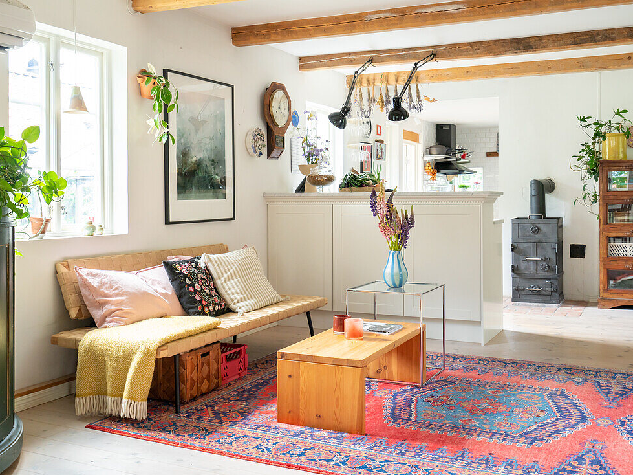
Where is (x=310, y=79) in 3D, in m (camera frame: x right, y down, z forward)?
(-0.07, -1.65, 6.53)

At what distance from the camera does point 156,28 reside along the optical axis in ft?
14.5

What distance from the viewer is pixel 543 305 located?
6731 mm

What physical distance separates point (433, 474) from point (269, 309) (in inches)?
81.8

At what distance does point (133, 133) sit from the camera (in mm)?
4223

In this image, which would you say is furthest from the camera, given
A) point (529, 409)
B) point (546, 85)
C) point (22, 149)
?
point (546, 85)

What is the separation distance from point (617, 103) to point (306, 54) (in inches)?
138

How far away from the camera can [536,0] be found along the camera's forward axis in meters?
4.11

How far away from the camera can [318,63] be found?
619cm

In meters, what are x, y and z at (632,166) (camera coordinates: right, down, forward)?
(3.23, -0.72, 6.35)

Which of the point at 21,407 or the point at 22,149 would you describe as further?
the point at 21,407

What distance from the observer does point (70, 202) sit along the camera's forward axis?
156 inches

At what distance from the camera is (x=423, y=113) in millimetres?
9374

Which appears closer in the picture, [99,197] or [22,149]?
[22,149]

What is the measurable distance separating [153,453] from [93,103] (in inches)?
93.2

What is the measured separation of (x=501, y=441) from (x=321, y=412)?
0.86m

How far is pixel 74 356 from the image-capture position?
12.6ft

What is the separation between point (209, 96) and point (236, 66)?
1.71 ft

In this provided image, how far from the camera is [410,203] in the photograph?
5.07 metres

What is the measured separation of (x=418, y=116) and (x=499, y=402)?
6792mm

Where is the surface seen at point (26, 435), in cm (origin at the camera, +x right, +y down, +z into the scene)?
(-141, 96, 306)

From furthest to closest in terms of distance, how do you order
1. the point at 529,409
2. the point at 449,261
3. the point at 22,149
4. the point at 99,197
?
the point at 449,261 → the point at 99,197 → the point at 529,409 → the point at 22,149
